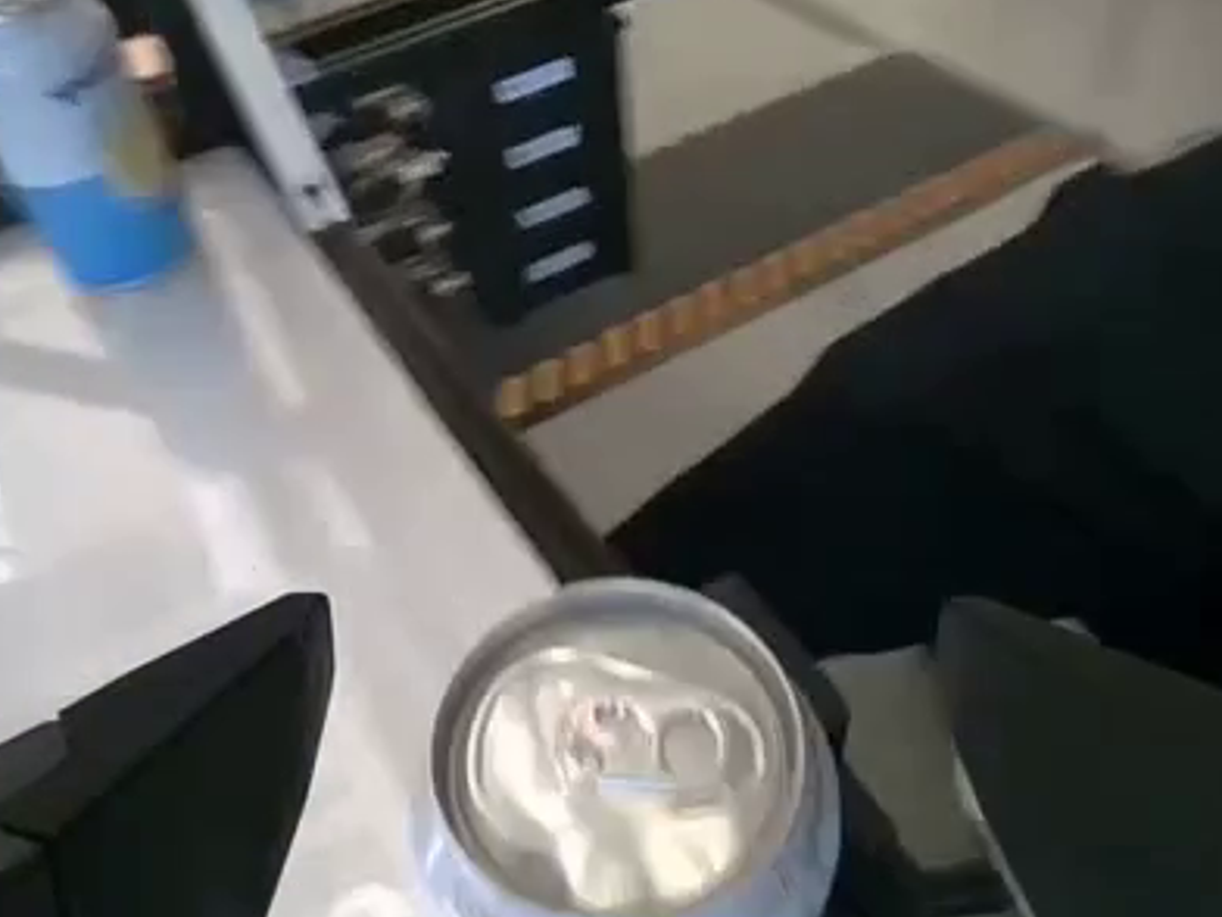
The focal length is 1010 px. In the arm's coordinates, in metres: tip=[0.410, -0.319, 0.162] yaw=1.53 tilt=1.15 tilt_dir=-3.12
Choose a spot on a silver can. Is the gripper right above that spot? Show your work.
Silver can: pixel (628, 796)
Where the gripper would land: (672, 806)
Error right in the picture ≈ -0.005 m
Error up in the picture ≈ 0.002 m
Picture right, in the arm's axes = (cos(yaw), sin(yaw)) = (cos(1.53), sin(1.53)) = (0.041, 0.999)
Picture up, in the arm's axes = (-sin(yaw), cos(yaw)) = (-0.999, 0.041)
Move = error right × picture right + error up × picture up = -0.005 × (0.041, 0.999) + 0.002 × (-0.999, 0.041) = (-0.002, -0.005) m
New position = tip + move = (0.410, -0.319) + (-0.002, -0.005) = (0.408, -0.324) m
Distance to move = √((-0.002)² + (-0.005)²) = 0.005 m
Lined up (within 0.02 m)? 0.005 < 0.02, so yes
